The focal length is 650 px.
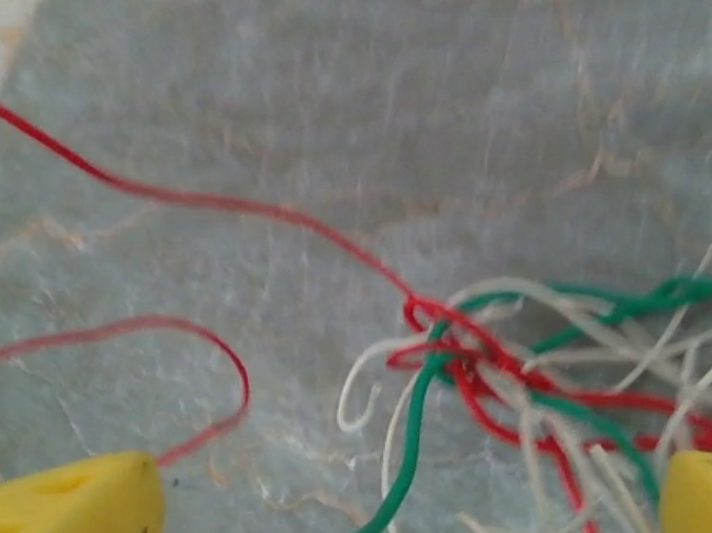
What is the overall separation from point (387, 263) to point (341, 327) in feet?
0.092

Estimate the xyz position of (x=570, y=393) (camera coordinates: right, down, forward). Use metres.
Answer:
(0.058, 0.034, 0.172)

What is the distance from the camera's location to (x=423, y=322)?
0.206 meters

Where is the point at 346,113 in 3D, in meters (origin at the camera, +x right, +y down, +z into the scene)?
(-0.004, -0.060, 0.249)

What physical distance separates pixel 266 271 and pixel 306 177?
40 millimetres

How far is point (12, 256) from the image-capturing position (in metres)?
0.398

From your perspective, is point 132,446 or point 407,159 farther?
point 132,446

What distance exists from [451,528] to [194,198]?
0.604 ft

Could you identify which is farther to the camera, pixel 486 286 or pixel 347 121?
pixel 347 121

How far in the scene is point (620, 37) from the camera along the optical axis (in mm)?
183

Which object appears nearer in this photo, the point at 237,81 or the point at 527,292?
the point at 527,292

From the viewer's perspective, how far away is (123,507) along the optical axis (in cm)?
8.8

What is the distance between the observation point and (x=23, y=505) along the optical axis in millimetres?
78

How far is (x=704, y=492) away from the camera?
7.9cm

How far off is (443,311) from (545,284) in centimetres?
3.4

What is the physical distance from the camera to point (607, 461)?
16.2 centimetres

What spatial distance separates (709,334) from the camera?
0.153 metres
